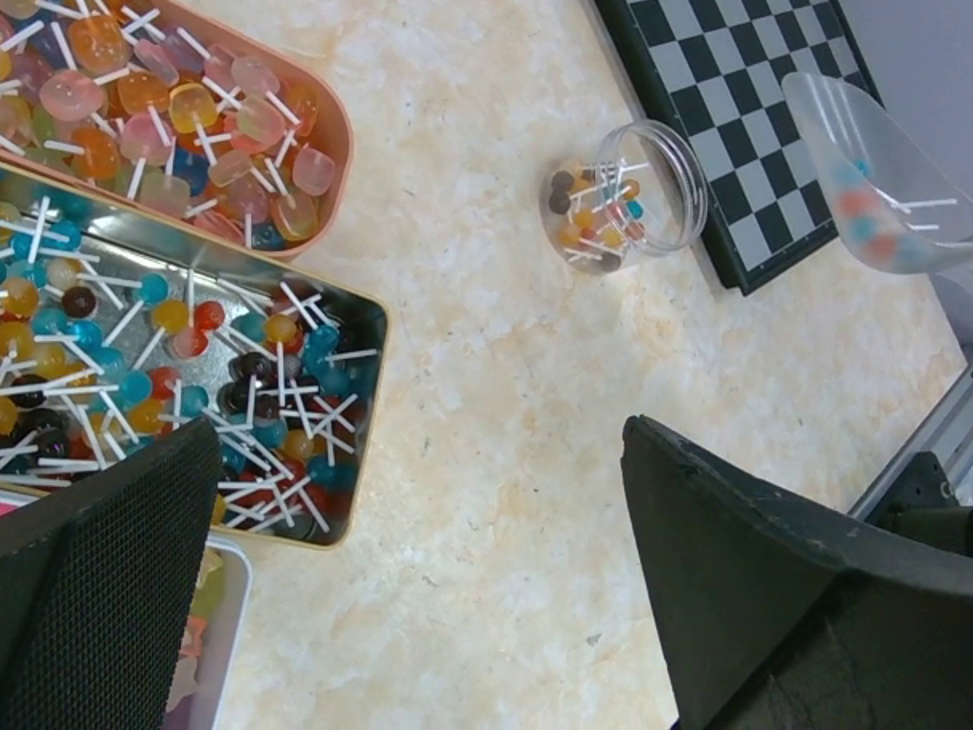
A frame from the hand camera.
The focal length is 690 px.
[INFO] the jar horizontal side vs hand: Right.
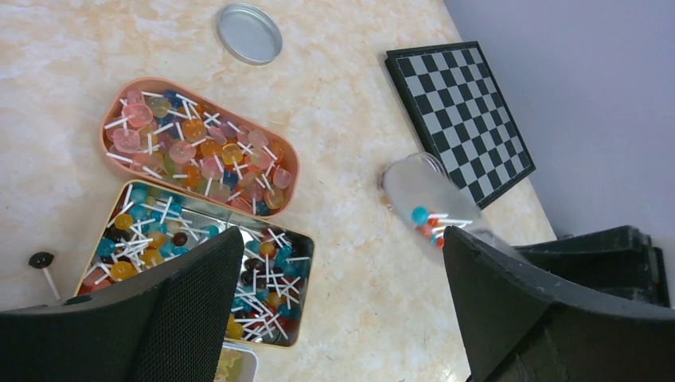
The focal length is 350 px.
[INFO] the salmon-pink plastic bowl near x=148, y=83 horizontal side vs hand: Left.
